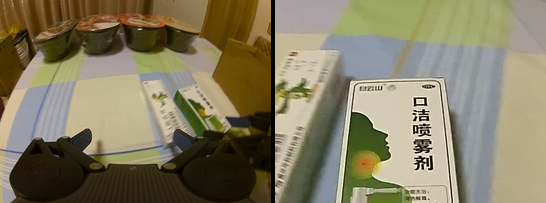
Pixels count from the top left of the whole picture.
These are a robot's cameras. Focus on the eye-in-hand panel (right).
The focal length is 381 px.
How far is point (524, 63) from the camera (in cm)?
27.1
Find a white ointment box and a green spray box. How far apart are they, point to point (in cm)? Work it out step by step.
White ointment box: at (284, 135), depth ≈ 20.0 cm
Green spray box: at (403, 172), depth ≈ 15.6 cm
Difference across the image ≈ 6.5 cm
Depth difference = 20.0 - 15.6 = 4.4 cm
Total distance = √(difference across the image² + depth difference²) = √(6.5² + 4.4²) = 7.8 cm
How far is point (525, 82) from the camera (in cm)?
25.7
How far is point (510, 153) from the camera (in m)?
0.216
